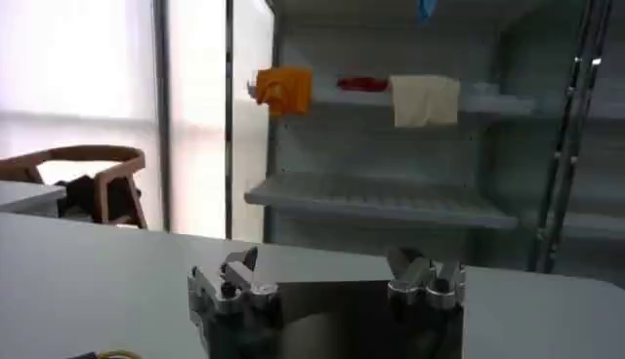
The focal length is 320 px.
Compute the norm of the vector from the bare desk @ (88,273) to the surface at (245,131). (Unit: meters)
0.740 meters
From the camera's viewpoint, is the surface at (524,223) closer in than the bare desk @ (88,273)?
no
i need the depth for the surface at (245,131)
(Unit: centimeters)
111.8 centimeters
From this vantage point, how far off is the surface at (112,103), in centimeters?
184.7 centimeters
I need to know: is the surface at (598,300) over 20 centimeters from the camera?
yes
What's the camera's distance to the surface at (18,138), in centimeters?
201.3 centimeters
